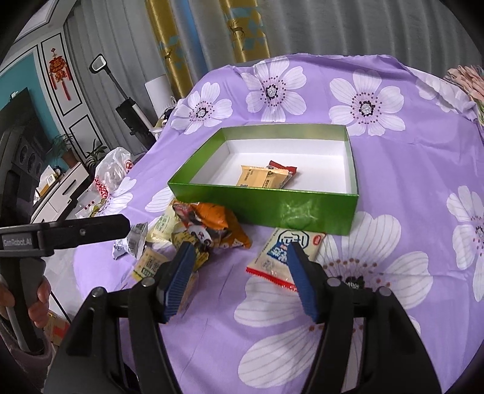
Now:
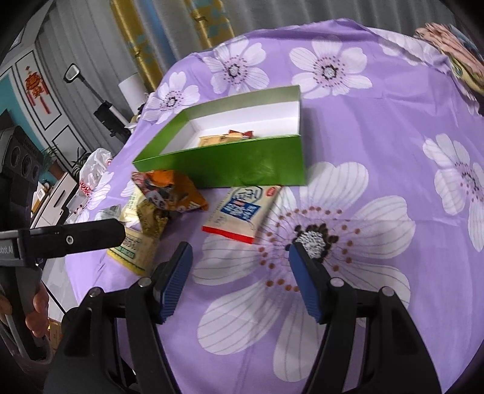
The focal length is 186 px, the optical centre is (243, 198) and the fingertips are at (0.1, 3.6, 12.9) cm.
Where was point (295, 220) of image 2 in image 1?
[337, 270]
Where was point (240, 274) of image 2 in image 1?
[284, 318]
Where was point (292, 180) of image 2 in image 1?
[334, 229]
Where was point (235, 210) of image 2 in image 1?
[282, 255]
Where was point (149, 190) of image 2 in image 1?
[194, 224]
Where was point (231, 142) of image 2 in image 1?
[284, 189]
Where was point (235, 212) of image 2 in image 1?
[282, 258]
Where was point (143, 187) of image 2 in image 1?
[186, 219]
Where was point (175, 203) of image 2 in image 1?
[219, 240]
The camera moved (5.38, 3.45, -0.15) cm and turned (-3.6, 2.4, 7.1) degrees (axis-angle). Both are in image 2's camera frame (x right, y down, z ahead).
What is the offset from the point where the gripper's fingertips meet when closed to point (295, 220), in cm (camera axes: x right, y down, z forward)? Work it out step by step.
In image 1: (337, 270)
Lens distortion: too large to triangulate
Estimated depth ≈ 19.5 cm
Right of the camera ≈ 5.7 cm
Down from the camera ≈ 2.4 cm
Offset = (right, down, depth) - fingertips = (5.7, 2.4, 19.5) - (0.1, 3.6, 12.9) = (5.6, -1.2, 6.6) cm
Between the fingers? no
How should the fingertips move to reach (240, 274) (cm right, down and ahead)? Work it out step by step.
In image 1: (284, 318)
Lens distortion: too large to triangulate
Estimated depth ≈ 17.3 cm
Right of the camera ≈ -0.3 cm
Down from the camera ≈ 7.5 cm
Offset = (right, down, depth) - fingertips = (-0.3, 7.5, 17.3) - (0.1, 3.6, 12.9) = (-0.4, 3.9, 4.4) cm
Between the fingers? no
